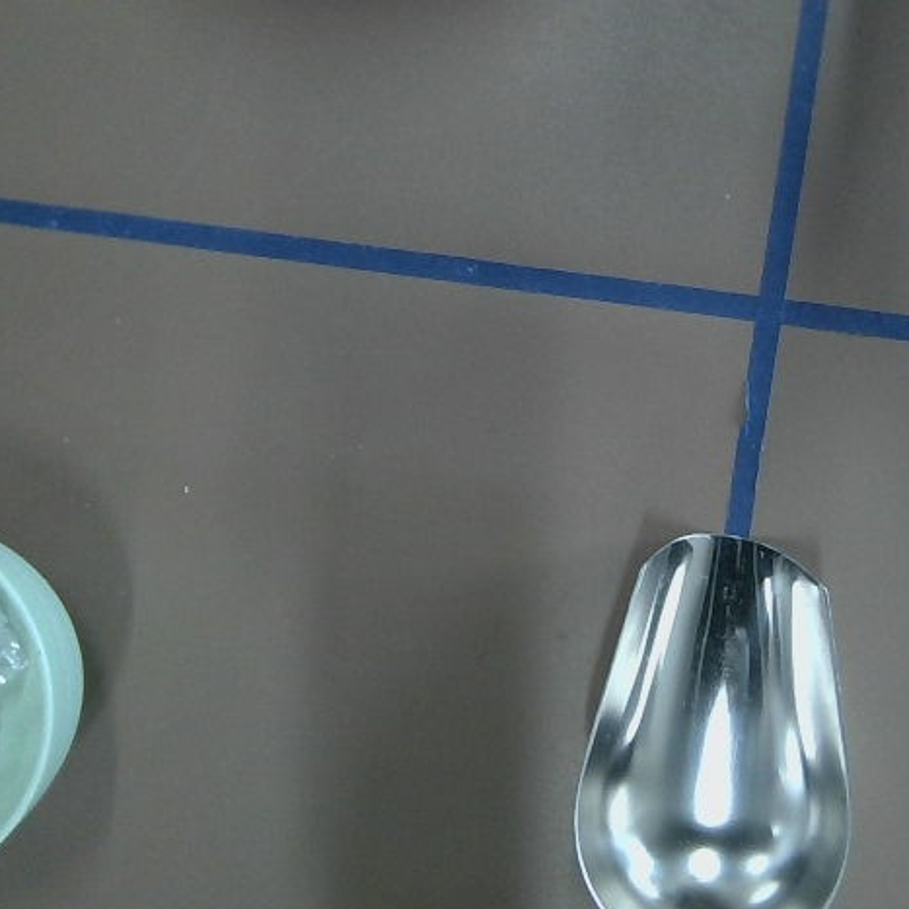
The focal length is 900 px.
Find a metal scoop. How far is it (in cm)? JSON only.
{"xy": [711, 802], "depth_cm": 33.2}
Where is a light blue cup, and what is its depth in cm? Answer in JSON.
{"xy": [28, 598], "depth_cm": 32.9}
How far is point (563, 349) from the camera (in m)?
0.35
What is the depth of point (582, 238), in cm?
35.4
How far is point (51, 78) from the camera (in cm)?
36.2
